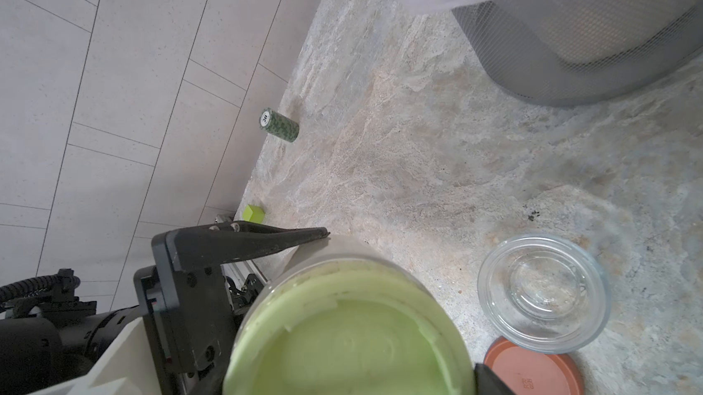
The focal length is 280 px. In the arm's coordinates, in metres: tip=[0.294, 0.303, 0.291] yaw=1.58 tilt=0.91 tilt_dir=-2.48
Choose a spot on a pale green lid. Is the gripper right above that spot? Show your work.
Pale green lid: at (346, 363)
Spot straight below the gripper: (352, 374)
Offset right in the image ~ 0.000 m
Offset up in the image ~ 0.005 m
Image right, in the arm's axes = (cos(yaw), sin(yaw)) = (cos(1.58), sin(1.58)) = (-0.009, 1.000)
Image up, in the arm's axes = (-sin(yaw), cos(yaw)) = (-1.000, -0.009)
Move = offset right * image right + offset up * image up = 0.000 * (-0.009, 1.000) + 0.005 * (-1.000, -0.009) = (-0.005, 0.000) m
Target = tip + move = (0.294, 0.303) + (-0.005, 0.000) = (0.289, 0.303) m
Distance to move = sqrt((-0.005)**2 + 0.000**2) = 0.005 m
Lined up (within 0.02 m)? 0.005 < 0.02, so yes
